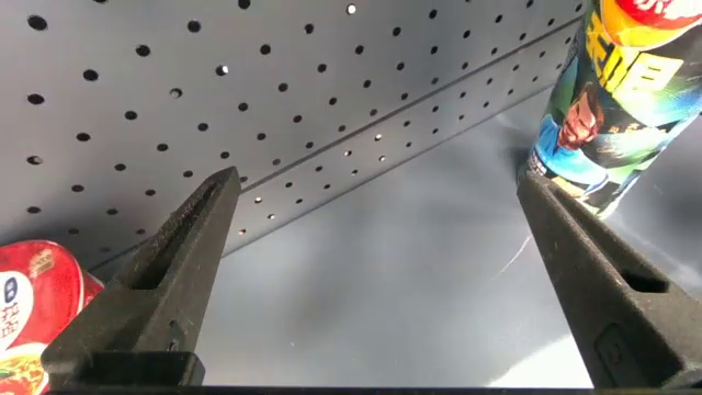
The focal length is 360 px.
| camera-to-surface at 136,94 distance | 17.8cm |
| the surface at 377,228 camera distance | 27.3cm |
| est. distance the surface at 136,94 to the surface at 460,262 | 21.6cm |
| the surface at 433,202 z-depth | 27.7cm |
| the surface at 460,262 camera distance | 24.8cm |
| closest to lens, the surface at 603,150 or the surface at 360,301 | the surface at 603,150 |
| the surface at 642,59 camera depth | 14.4cm |
